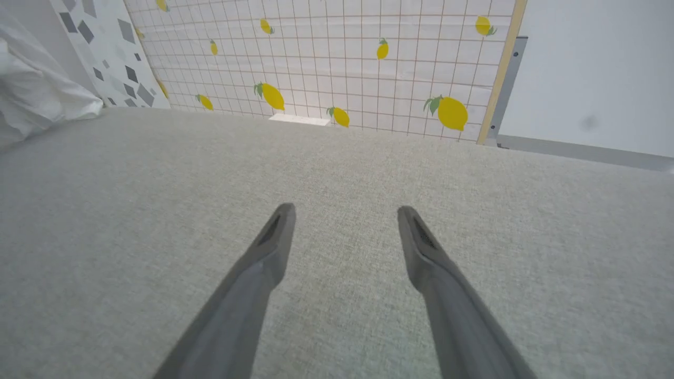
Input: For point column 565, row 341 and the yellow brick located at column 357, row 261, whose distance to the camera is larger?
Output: Yellow brick not visible
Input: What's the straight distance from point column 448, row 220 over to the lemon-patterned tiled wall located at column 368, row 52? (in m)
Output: 0.665 m
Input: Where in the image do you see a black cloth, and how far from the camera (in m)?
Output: No black cloth in view
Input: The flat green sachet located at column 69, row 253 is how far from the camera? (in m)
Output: No flat green sachet in view
